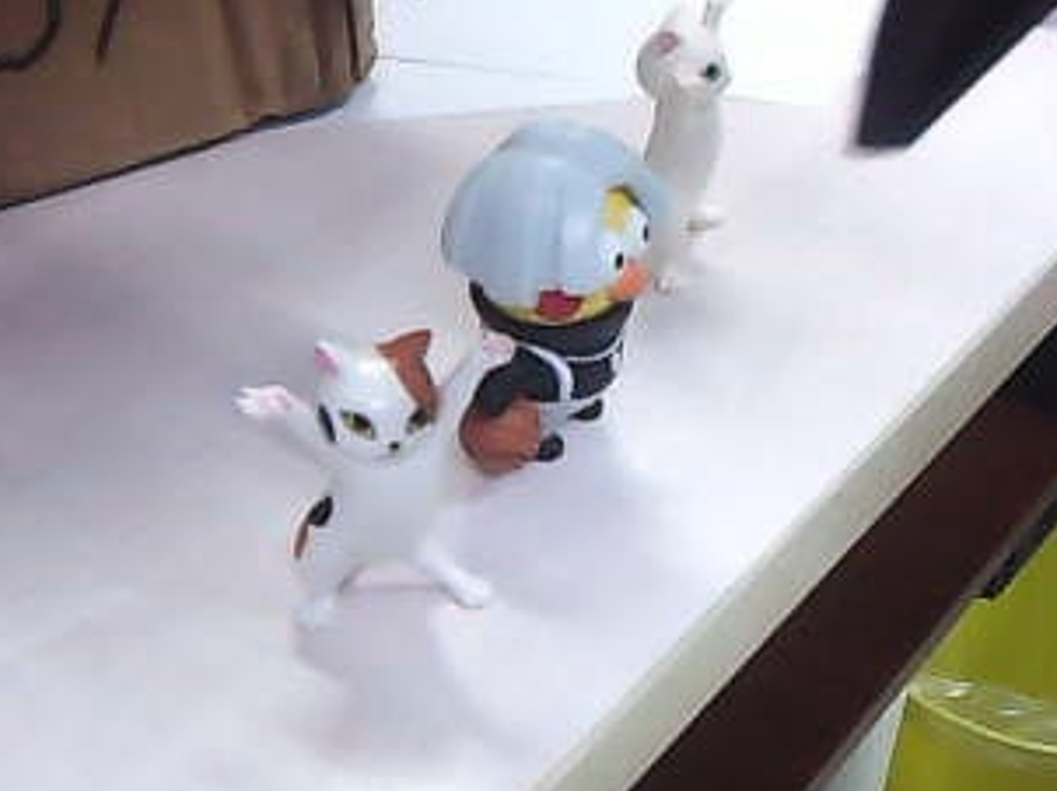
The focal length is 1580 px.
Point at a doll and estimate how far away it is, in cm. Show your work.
Location: (554, 218)
Edge pixels: (469, 452), (596, 129)
Apparent size = √((596 - 469)² + (452 - 129)²) = 347 px
Actual size ≈ 6.2 cm
Depth = focal length · actual size / apparent size = 1580 · 6.2 / 347 = 28.2 cm
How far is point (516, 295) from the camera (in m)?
0.274
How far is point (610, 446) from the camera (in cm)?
31.2
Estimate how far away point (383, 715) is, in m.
0.261
